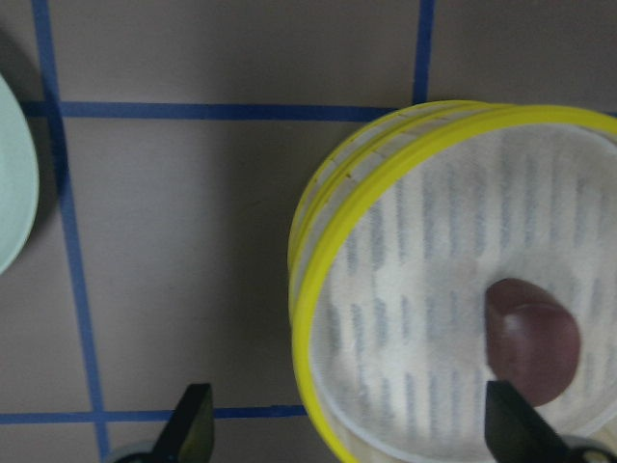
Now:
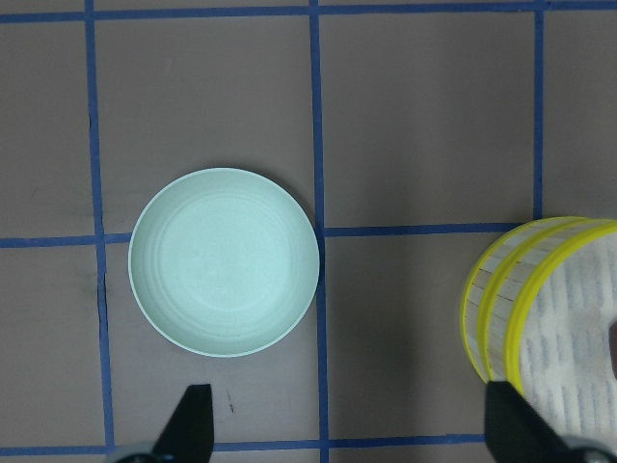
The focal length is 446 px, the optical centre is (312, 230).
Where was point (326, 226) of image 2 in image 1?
[64, 98]
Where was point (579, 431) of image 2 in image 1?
[428, 434]
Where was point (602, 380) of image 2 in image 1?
[468, 366]
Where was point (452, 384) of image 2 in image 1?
[278, 344]
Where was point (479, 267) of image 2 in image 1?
[315, 178]
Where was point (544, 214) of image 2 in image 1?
[429, 96]
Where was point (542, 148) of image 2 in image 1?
out of view
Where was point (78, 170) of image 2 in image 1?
out of view
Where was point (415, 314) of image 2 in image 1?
[221, 246]
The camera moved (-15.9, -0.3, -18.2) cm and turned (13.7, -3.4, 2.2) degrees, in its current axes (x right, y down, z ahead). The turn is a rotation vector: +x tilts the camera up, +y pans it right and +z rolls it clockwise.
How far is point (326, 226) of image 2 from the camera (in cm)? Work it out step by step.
Match in image 1: (64, 98)
Lens distortion: small
With the camera's turn undone = (64, 98) rotated by (-13.7, 3.4, -2.2) degrees = (103, 219)
Parallax in x = 103 - 326 = -223 px
Pixels from centre = 103 - 312 = -209 px
Depth = (focal length * move right - pixels from centre * move ahead) / parallax = (446 * (-15.9) - (-209) * (-18.2)) / (-223) = (-7091.4 - 3803.8) / (-223) = -10895.2 / (-223) = 48.9 cm
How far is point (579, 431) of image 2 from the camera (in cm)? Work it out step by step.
Match in image 1: (428, 434)
Lens distortion: small
With the camera's turn undone = (428, 434) rotated by (-13.7, 3.4, -2.2) degrees = (489, 582)
Parallax in y = 582 - 431 = 151 px
Pixels from centre = 582 - 230 = 352 px
Depth = (focal length * move down - pixels from centre * move ahead) / parallax = (446 * (-0.3) - 352 * (-18.2)) / 151 = (-133.8 - (-6406.4)) / 151 = 6272.6 / 151 = 41.5 cm
